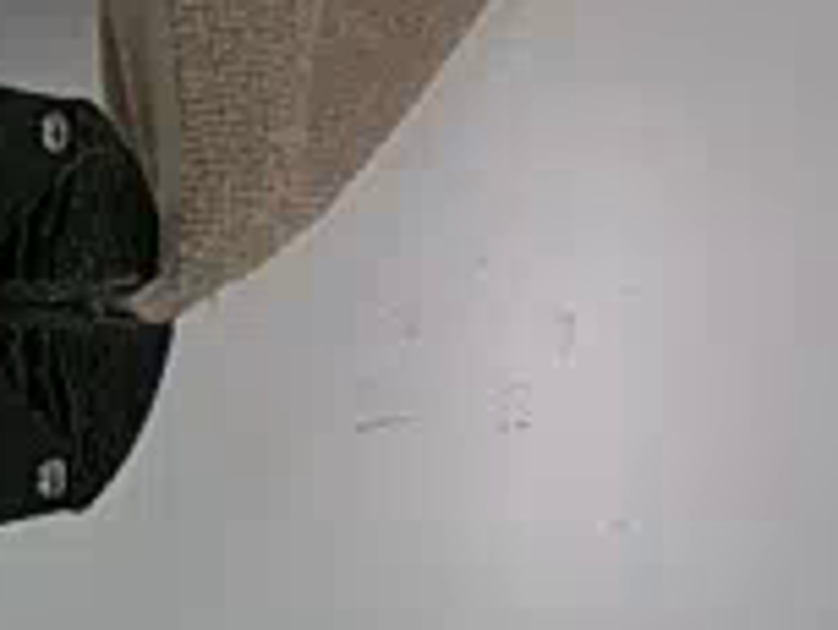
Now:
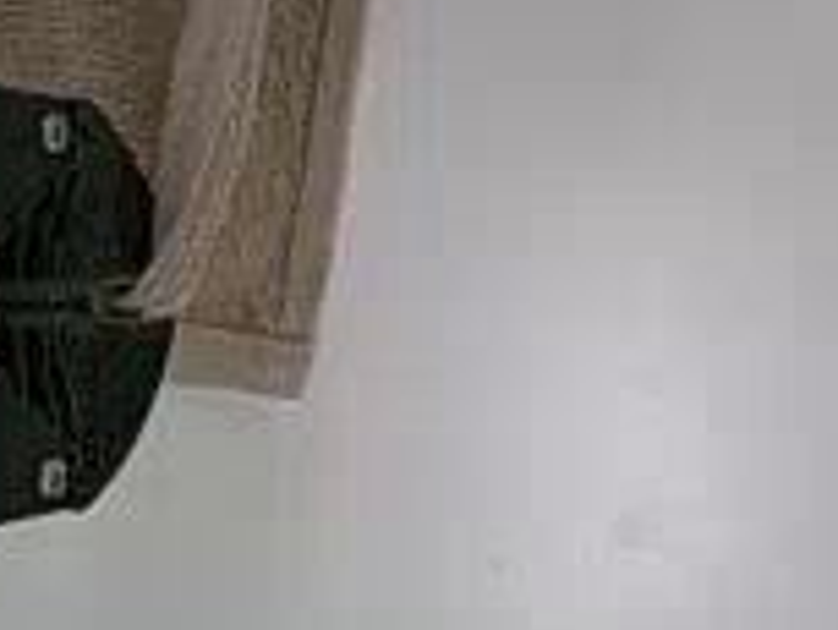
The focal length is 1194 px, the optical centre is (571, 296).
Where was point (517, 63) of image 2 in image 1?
[826, 3]
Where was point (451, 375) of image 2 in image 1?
[756, 224]
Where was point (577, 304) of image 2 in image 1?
[833, 182]
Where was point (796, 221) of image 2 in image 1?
out of view
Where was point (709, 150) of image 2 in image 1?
out of view
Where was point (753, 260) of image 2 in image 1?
out of view
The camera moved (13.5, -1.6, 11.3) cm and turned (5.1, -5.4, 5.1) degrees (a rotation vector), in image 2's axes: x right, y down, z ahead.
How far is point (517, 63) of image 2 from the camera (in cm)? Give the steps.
Match in image 1: (826, 3)
Lens distortion: small
Corrected for the turn = (826, 3) rotated by (-5.1, 5.4, -5.1) degrees = (918, 81)
Parallax in x = 918 − 517 = 401 px
Pixels from centre = 918 − 571 = 347 px
Depth = (focal length × move right − pixels from centre × move ahead) ÷ parallax = (1194 × 13.5 − 347 × 11.3) ÷ 401 = (16119 − 3921.1) ÷ 401 = 12197.9 ÷ 401 = 30.4 cm
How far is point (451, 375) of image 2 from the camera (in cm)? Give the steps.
Match in image 1: (756, 224)
Lens distortion: small
Corrected for the turn = (756, 224) rotated by (-5.1, 5.4, -5.1) degrees = (870, 308)
Parallax in x = 870 − 451 = 419 px
Pixels from centre = 870 − 571 = 299 px
Depth = (focal length × move right − pixels from centre × move ahead) ÷ parallax = (1194 × 13.5 − 299 × 11.3) ÷ 419 = (16119 − 3378.7) ÷ 419 = 12740.3 ÷ 419 = 30.4 cm
